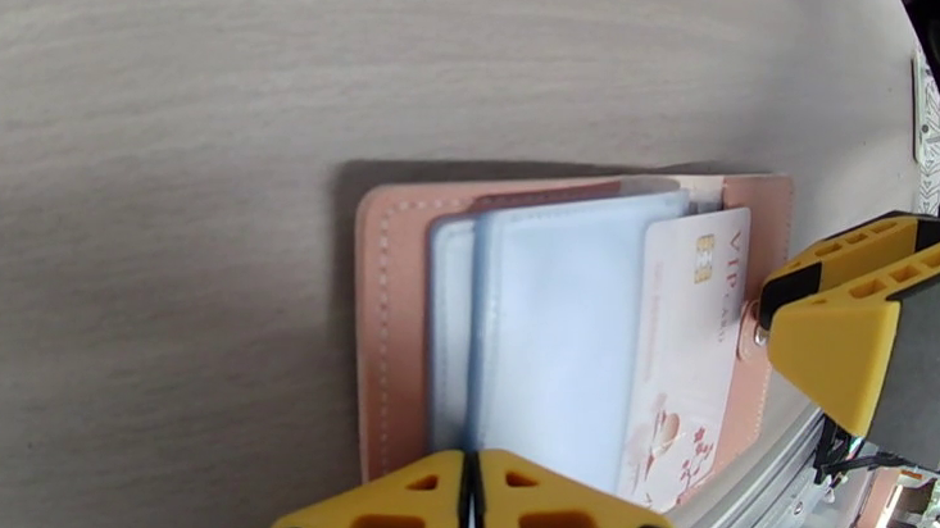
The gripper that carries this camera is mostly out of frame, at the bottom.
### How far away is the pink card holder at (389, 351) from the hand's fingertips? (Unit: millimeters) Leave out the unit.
31

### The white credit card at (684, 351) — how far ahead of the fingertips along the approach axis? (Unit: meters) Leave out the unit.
0.036

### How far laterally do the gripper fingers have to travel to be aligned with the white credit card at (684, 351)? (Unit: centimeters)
5.6 right

